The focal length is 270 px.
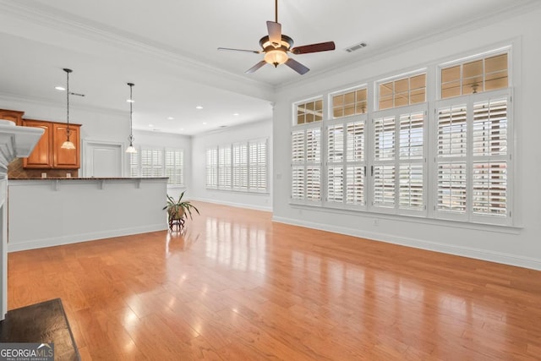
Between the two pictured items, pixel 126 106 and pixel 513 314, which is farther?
pixel 126 106

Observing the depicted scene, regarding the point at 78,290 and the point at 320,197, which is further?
the point at 320,197

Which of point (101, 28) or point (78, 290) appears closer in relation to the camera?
point (78, 290)

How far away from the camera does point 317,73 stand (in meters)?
5.78

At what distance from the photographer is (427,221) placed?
14.1 ft

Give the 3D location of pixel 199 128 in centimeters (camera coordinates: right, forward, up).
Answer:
(-277, 1066, 205)

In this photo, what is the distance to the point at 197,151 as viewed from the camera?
1232cm

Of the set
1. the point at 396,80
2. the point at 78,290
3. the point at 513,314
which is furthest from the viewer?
the point at 396,80

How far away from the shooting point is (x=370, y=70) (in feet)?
16.4

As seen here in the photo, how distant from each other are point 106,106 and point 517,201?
9077 mm

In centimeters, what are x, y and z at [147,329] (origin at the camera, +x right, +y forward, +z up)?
(-92, 204, -112)

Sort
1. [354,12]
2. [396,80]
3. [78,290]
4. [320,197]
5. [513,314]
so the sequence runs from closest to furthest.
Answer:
[513,314], [78,290], [354,12], [396,80], [320,197]

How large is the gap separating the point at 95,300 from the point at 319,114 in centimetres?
501

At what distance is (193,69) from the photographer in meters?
5.16

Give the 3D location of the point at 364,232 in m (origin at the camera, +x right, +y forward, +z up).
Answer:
(1.75, 5.05, -0.97)

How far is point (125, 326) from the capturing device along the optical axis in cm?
208

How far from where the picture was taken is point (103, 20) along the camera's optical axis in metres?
3.83

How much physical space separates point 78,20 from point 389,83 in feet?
16.3

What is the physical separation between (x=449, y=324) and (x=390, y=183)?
286 centimetres

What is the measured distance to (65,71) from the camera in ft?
16.4

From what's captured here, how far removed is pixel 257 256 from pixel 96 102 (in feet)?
20.7

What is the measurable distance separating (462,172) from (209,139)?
31.4 ft

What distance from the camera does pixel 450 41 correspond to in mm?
4102
